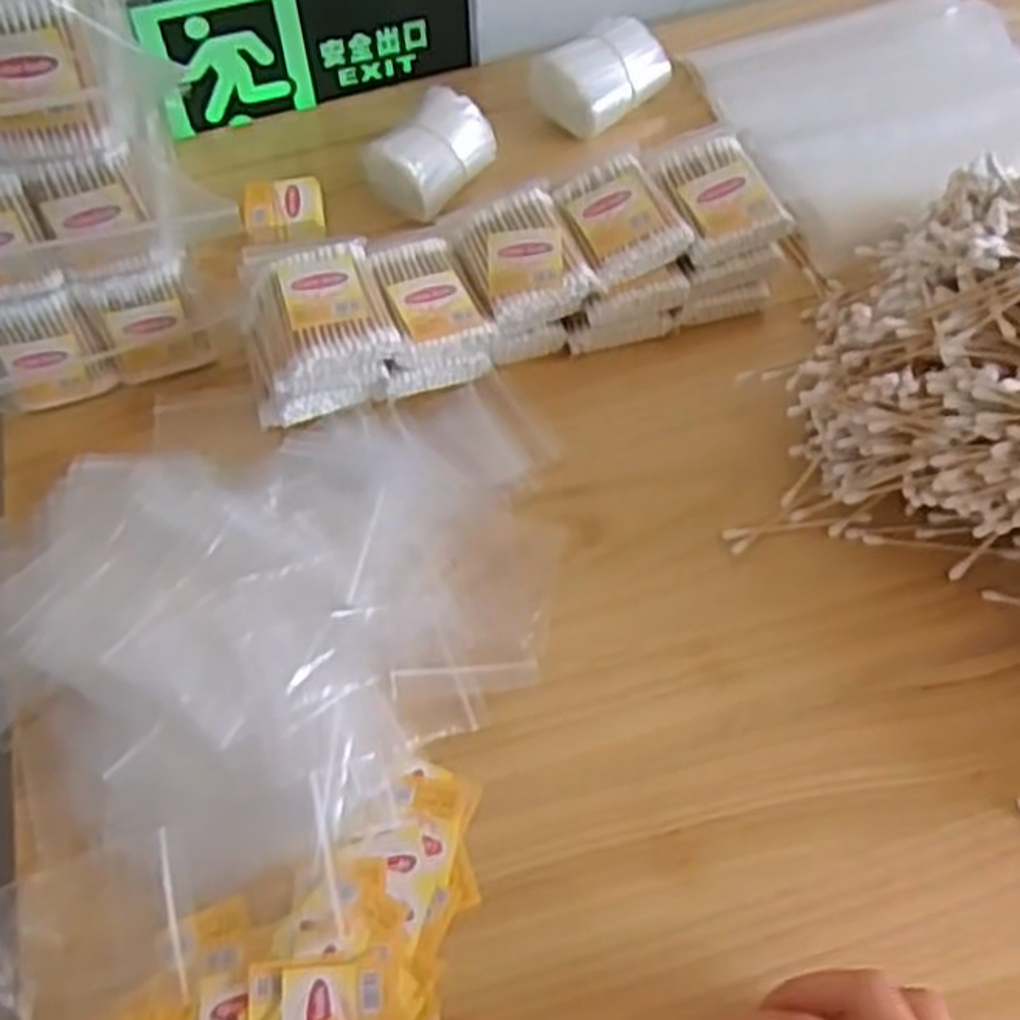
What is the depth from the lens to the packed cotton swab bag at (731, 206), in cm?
58.6
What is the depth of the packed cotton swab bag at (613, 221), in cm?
57.6
